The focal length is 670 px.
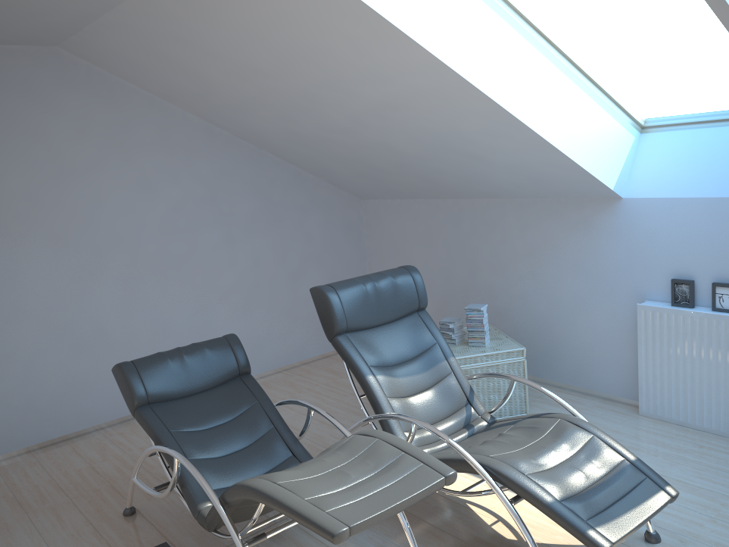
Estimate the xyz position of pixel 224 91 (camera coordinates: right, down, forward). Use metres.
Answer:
(-1.01, -1.31, 4.85)

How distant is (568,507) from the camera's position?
2806 mm

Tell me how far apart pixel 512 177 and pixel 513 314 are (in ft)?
4.12

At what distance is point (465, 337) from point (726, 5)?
3.16m

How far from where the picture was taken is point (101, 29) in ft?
14.4

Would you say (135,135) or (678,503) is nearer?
(678,503)

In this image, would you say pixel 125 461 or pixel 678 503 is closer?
pixel 678 503

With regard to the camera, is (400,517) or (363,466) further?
(400,517)

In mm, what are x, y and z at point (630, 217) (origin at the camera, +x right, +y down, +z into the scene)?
(1827, -387, 4583)

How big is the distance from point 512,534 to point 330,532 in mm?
1443

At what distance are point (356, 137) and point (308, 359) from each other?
250 centimetres

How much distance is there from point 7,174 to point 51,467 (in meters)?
2.10

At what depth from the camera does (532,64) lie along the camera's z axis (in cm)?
389

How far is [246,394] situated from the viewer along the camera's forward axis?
3895 millimetres

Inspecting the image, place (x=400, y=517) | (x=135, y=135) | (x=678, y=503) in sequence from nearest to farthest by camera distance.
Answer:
(x=400, y=517)
(x=678, y=503)
(x=135, y=135)

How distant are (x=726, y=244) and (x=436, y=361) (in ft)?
6.39

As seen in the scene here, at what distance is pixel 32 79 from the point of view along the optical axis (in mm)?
4878

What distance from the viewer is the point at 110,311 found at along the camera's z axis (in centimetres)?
535

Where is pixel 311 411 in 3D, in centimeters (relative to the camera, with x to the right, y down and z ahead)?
(-29, 74, 362)

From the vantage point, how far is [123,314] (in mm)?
5420

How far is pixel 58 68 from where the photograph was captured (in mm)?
4981

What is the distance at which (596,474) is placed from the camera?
10.0 ft

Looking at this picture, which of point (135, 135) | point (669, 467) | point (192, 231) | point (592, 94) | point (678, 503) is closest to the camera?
point (678, 503)
